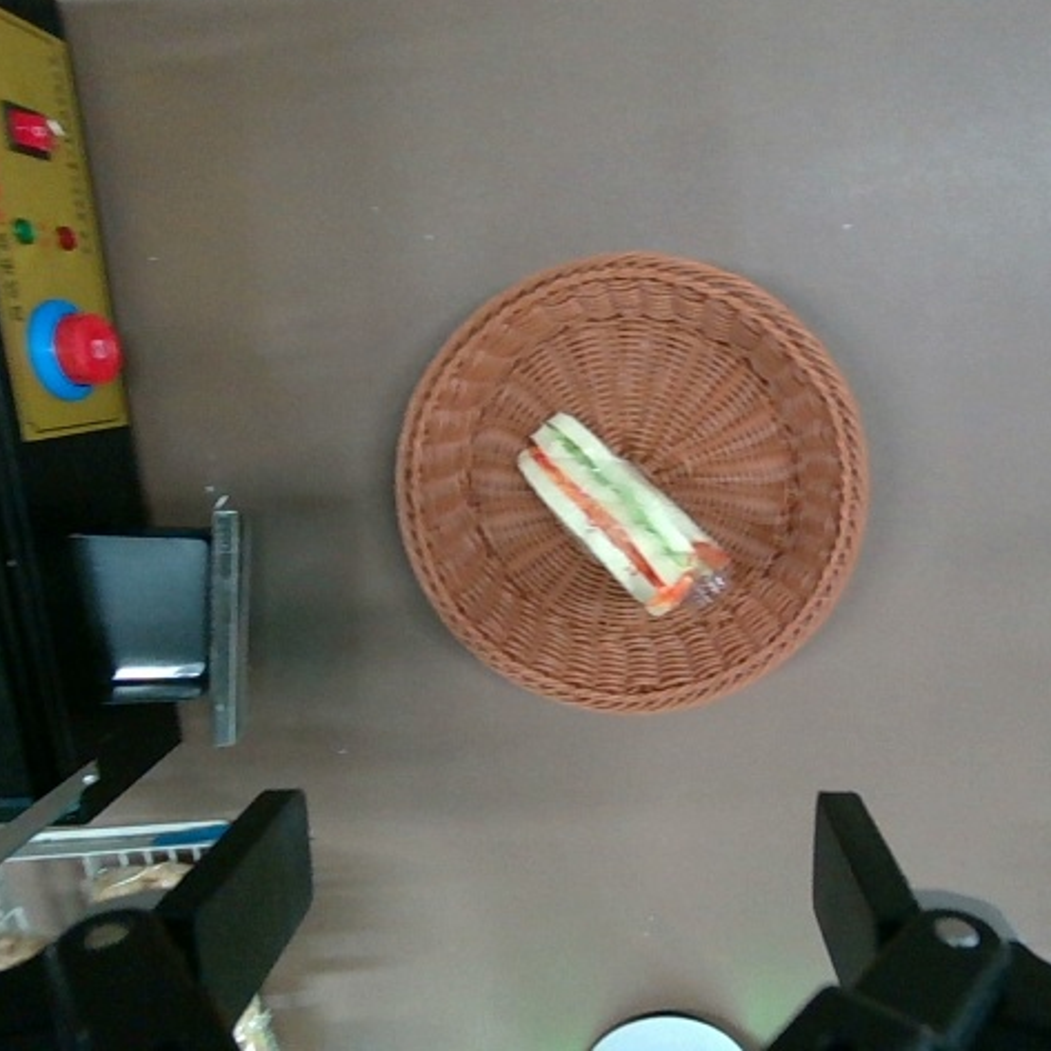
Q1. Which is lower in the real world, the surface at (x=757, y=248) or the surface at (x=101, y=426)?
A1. the surface at (x=757, y=248)

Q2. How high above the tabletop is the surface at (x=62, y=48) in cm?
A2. approximately 1.6 cm

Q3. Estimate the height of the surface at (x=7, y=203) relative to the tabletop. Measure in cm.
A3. approximately 9.6 cm

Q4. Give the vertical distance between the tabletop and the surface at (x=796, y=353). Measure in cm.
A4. approximately 5.5 cm

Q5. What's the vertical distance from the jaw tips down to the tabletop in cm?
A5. approximately 43.4 cm

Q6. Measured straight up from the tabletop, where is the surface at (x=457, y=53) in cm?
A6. approximately 0.0 cm

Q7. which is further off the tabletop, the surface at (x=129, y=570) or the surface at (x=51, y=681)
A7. the surface at (x=51, y=681)

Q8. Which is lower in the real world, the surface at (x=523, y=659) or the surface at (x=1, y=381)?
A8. the surface at (x=523, y=659)

